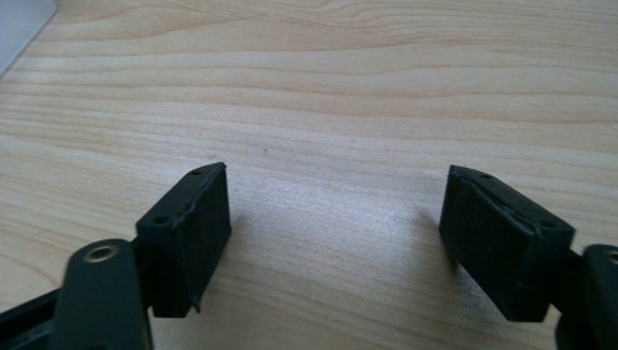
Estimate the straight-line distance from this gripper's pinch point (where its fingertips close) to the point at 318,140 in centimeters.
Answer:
2.3

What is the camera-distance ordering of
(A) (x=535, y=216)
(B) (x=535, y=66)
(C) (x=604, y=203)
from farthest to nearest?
(B) (x=535, y=66) → (C) (x=604, y=203) → (A) (x=535, y=216)

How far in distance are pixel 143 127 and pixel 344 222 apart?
8.6 centimetres

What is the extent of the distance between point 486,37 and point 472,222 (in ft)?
0.381

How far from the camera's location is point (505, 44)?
0.490ft

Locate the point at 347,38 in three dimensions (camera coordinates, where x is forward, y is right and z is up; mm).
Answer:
(150, 19, 64)

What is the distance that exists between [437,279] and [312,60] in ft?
0.337

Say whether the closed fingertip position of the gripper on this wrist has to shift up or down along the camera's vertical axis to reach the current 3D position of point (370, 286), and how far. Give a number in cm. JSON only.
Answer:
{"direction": "down", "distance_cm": 2.8}

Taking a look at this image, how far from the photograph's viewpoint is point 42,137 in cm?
12.2

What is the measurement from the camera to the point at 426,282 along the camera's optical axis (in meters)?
0.098

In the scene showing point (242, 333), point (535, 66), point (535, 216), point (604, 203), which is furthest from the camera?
point (535, 66)

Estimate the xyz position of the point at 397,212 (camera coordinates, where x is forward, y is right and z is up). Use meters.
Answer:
(0.109, 0.030, -0.013)

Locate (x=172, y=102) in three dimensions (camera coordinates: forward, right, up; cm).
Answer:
(13.1, -5.6, 3.0)

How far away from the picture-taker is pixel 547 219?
63 millimetres

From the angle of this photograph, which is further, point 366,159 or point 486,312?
point 366,159

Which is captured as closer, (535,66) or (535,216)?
(535,216)

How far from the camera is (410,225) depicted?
10.7cm

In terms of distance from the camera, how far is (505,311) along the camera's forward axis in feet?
0.223

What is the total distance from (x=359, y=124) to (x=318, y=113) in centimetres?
1.7

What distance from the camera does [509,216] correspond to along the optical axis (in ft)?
0.217

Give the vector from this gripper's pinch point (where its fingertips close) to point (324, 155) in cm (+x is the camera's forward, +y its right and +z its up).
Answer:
(0.7, -0.3, 1.4)

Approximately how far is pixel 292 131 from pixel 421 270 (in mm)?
68

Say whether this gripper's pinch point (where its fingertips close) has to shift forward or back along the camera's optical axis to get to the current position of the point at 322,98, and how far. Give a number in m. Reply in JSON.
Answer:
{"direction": "forward", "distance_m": 0.020}

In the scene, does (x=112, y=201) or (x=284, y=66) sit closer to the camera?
(x=112, y=201)

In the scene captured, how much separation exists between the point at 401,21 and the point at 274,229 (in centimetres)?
12.2

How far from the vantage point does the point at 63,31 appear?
151 millimetres

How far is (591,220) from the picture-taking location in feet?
0.353
